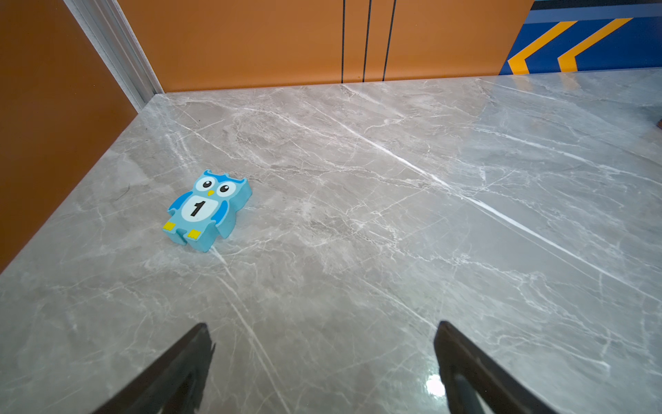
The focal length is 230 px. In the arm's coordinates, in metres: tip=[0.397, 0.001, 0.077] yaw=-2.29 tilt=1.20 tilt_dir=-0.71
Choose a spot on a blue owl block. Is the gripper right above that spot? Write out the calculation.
Blue owl block: at (206, 209)
Where the gripper would land: (325, 364)
Offset right in the picture ≈ -0.100 m
Offset up in the picture ≈ 0.100 m
Picture right, in the arm's axes = (cos(yaw), sin(yaw)) = (cos(-2.29), sin(-2.29)) = (-0.659, -0.752)
Picture up, in the arm's axes = (-sin(yaw), cos(yaw)) = (0.752, -0.659)
Move = offset right × picture right + offset up × picture up = -0.100 × (-0.659, -0.752) + 0.100 × (0.752, -0.659) = (0.141, 0.009) m
Target = tip + move = (0.397, 0.001) + (0.141, 0.009) = (0.538, 0.010) m
Distance to move = √(0.141² + 0.009²) = 0.141 m
Lined up (within 0.02 m)? 0.141 ≥ 0.02, so no
